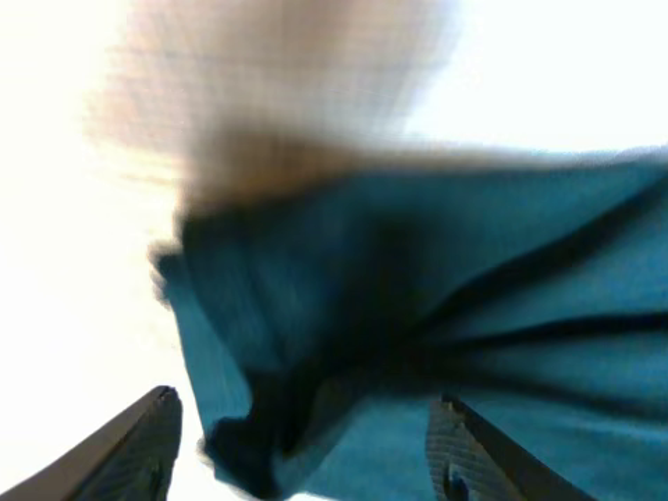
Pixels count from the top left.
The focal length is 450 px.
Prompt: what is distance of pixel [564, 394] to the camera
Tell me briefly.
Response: Pixel [564, 394] is at a depth of 17.6cm.

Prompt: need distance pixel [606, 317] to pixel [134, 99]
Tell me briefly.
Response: The estimated distance from pixel [134, 99] to pixel [606, 317] is 17.4cm.

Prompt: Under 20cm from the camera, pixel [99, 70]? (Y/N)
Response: Y

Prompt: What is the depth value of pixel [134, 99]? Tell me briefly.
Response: By my estimate, pixel [134, 99] is 14.6cm from the camera.

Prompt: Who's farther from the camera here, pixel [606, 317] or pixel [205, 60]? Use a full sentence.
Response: Between pixel [606, 317] and pixel [205, 60], the more distant from the lens is pixel [606, 317].

